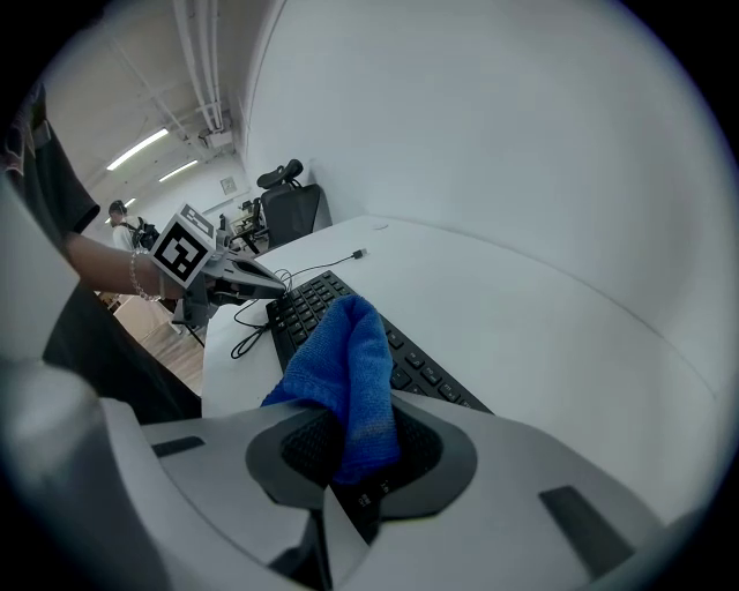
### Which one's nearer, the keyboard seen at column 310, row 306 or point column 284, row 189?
The nearer one is the keyboard seen at column 310, row 306.

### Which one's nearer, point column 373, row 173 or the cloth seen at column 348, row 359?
The nearer one is the cloth seen at column 348, row 359.

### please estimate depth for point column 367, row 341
10 centimeters, roughly.

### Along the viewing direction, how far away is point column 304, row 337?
20 centimeters.

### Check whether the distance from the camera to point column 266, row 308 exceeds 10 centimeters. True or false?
True

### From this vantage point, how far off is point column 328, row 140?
Maybe 61 centimeters.

